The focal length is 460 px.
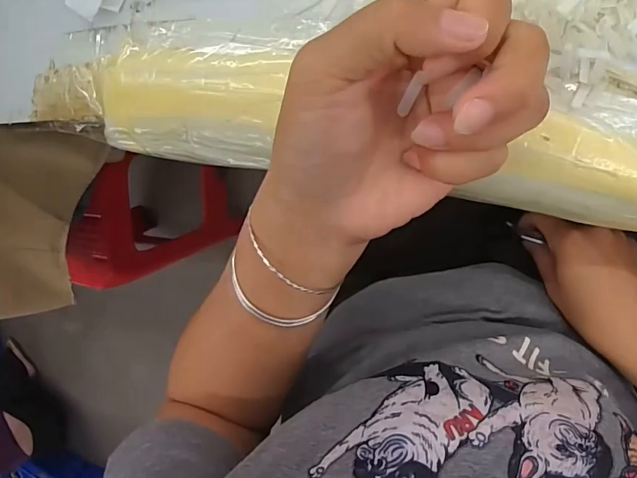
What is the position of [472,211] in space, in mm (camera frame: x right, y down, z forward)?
(139, -26, 403)

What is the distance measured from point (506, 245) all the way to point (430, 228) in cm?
7.6

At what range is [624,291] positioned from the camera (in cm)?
27.1

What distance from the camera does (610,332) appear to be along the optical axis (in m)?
0.272

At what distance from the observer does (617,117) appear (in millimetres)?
205

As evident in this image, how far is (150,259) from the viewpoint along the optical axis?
81.5 centimetres

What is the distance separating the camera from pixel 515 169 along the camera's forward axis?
232 millimetres

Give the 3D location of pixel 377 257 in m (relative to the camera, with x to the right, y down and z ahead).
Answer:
(0.058, 0.018, 0.453)

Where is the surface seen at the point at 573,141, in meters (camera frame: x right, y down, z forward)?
(0.130, -0.054, 0.212)

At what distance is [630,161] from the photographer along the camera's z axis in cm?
20.3

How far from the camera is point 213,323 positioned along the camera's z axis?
10.96 inches

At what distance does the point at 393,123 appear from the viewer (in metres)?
0.188

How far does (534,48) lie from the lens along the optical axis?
0.150m
